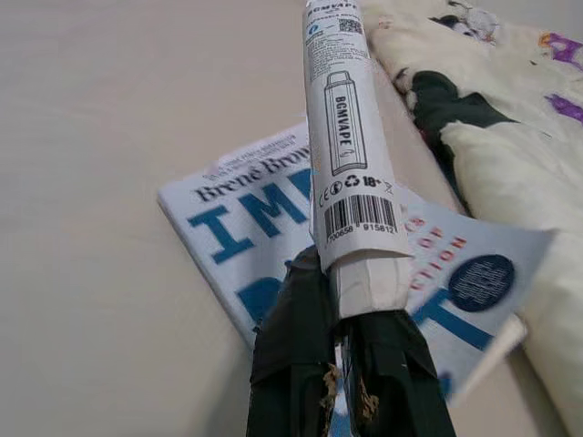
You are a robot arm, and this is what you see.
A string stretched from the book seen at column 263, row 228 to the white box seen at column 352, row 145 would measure 11 cm.
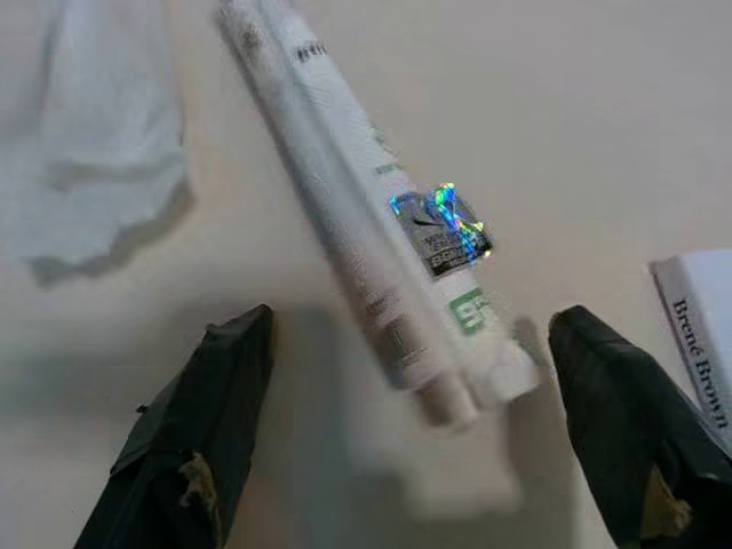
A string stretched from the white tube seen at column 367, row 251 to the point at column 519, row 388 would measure 4 cm.
